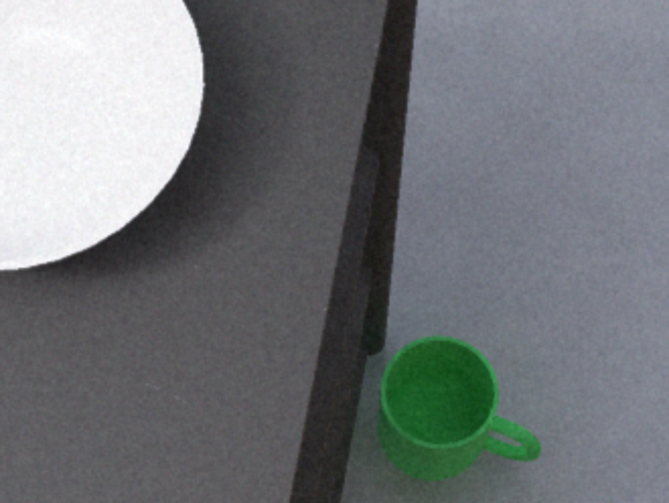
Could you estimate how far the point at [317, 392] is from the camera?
70.3 centimetres

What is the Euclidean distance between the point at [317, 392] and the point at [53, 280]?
18.2 centimetres

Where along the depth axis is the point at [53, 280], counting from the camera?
56.0 centimetres

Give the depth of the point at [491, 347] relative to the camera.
104.6 centimetres

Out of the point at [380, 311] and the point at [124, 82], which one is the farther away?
the point at [380, 311]

